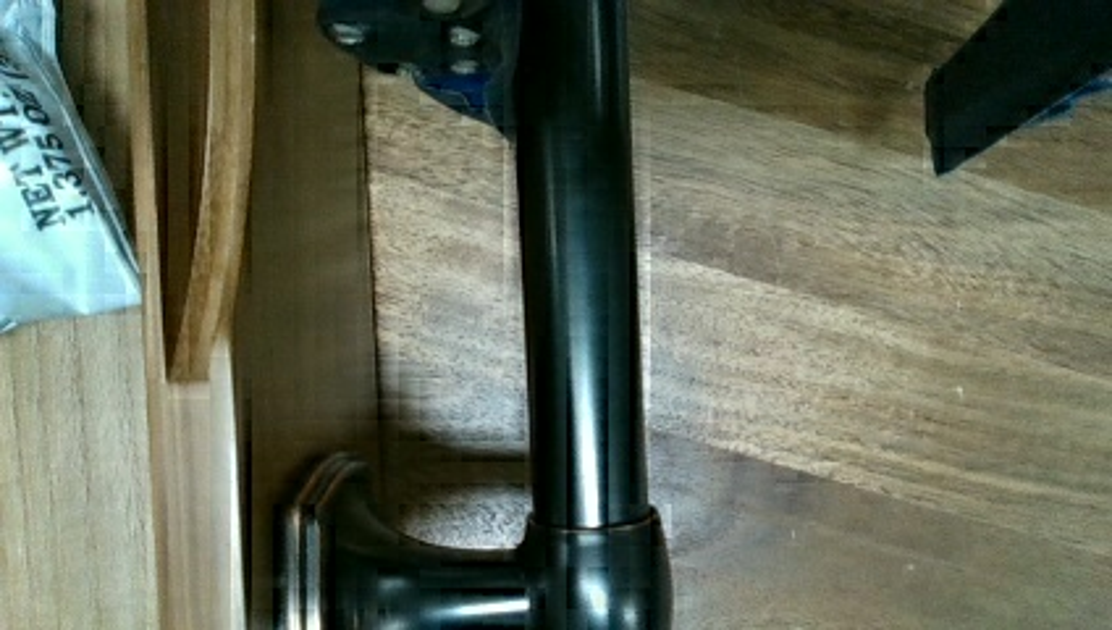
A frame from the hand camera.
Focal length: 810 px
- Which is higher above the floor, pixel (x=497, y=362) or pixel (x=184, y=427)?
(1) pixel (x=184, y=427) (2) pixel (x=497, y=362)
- (1)
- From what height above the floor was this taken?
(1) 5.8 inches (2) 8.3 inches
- (2)
